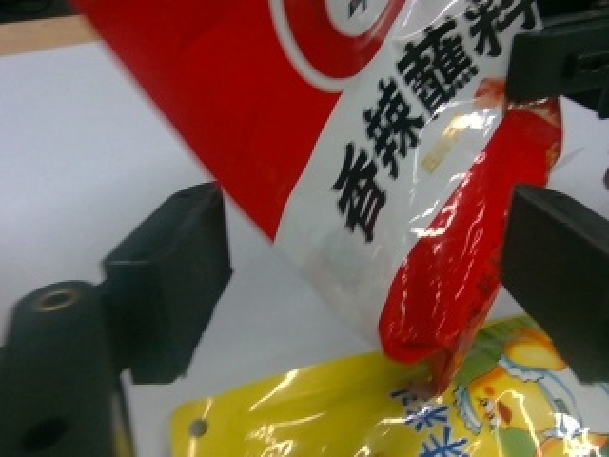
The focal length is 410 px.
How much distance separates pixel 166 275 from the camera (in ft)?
0.25

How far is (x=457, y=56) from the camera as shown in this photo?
136 millimetres

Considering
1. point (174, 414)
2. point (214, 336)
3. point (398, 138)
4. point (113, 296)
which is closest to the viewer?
point (113, 296)

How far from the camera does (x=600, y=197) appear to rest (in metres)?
0.32

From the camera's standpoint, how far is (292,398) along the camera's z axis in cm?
16.0

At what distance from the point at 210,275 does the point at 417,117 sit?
86 mm

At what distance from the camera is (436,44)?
0.434ft

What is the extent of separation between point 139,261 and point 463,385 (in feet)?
0.47

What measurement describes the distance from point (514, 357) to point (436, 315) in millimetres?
71

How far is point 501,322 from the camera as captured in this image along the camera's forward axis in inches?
8.16

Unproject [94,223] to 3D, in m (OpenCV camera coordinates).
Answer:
(-0.107, -0.002, 0.221)

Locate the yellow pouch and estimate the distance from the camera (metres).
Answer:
(337, 421), 0.154 metres

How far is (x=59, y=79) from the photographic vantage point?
1.010 ft

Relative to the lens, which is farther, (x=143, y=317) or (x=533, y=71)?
(x=533, y=71)

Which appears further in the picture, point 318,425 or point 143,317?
point 318,425

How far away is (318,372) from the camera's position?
17.0 centimetres

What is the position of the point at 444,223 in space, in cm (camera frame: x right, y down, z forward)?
(4.9, -0.2, 13.9)

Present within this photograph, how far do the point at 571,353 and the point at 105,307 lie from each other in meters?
0.09
